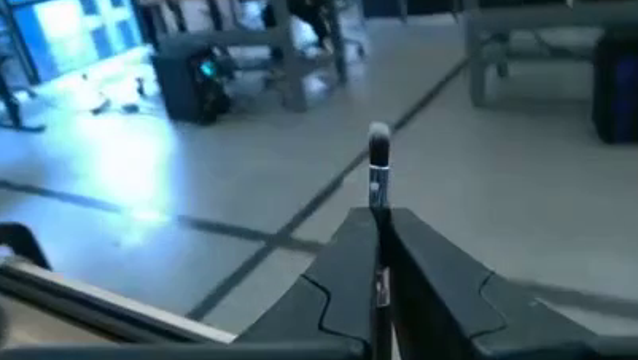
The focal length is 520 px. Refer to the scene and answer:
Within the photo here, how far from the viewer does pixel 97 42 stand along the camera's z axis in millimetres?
5128

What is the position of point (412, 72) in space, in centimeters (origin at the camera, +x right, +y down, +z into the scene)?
(67.4, -77.3, 364.5)

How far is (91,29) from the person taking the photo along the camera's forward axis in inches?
199.75

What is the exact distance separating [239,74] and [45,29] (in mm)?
2339

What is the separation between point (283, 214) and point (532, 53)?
170.7 centimetres

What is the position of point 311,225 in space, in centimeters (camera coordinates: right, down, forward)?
(-3.0, 17.9, 210.6)

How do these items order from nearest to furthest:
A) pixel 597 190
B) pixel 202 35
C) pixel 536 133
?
pixel 597 190 < pixel 536 133 < pixel 202 35

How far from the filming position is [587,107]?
259.2 centimetres

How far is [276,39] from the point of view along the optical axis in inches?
128.29

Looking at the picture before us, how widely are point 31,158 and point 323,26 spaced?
7.110 ft

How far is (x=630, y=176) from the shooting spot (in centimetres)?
197.0

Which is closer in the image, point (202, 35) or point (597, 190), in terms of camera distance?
point (597, 190)

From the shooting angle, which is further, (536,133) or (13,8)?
(13,8)

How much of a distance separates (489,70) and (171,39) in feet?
7.141

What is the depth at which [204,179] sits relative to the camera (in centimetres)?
269.1

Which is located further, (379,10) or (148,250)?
(379,10)

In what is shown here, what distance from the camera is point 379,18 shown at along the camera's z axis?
16.246 feet

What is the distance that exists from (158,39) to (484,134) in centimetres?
239.4

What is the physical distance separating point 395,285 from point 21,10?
18.177 ft

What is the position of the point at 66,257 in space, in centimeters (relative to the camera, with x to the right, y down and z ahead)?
(-106.8, 32.3, 224.6)

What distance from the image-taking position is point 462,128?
264.9cm

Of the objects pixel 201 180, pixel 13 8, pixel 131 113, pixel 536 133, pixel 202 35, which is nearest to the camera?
pixel 536 133

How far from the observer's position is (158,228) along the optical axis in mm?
2316
